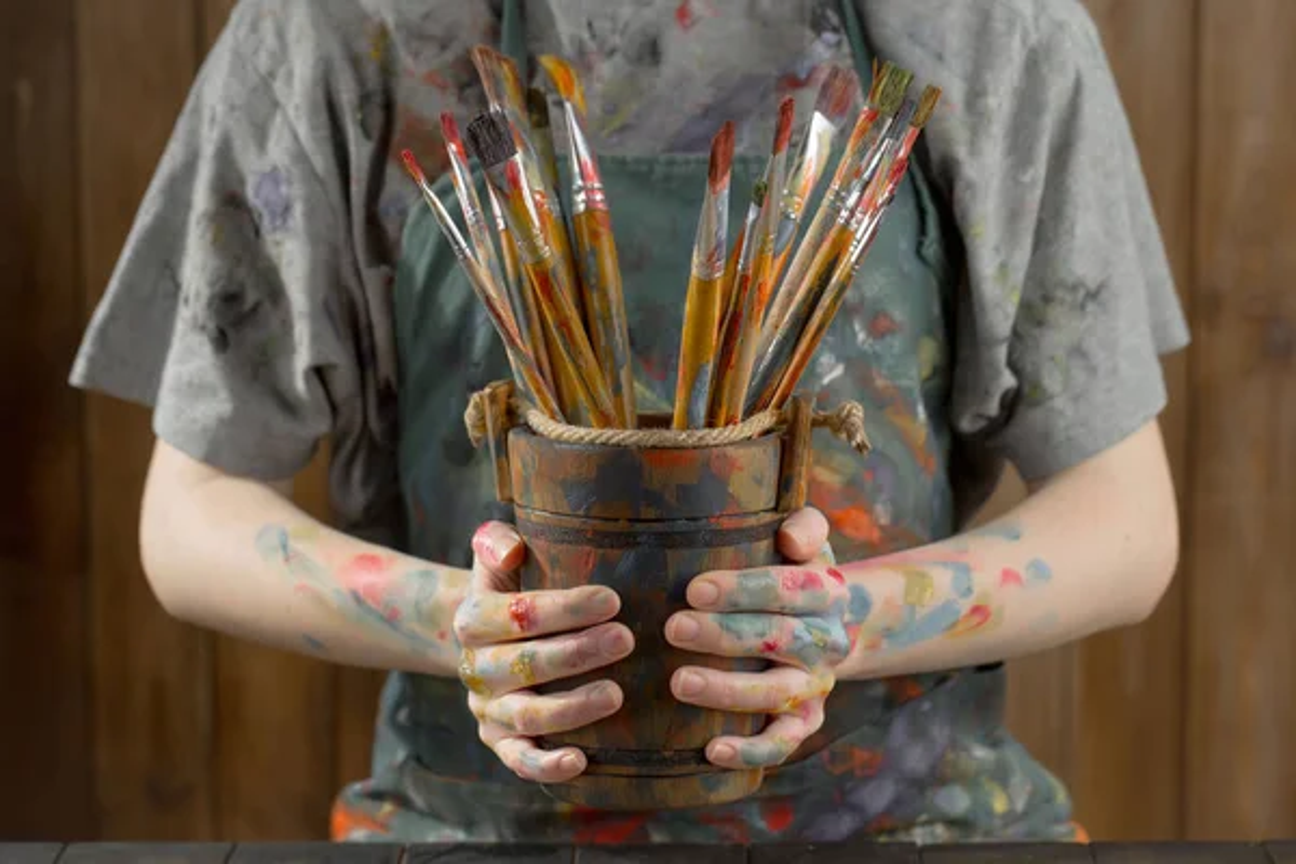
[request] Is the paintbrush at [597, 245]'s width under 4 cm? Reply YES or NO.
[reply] YES.
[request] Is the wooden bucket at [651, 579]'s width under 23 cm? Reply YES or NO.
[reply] YES.
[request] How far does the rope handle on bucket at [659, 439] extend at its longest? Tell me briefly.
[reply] Roughly 17.5 cm at its longest.
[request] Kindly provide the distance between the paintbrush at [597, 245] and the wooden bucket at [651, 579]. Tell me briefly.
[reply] Just about 14.6 cm.
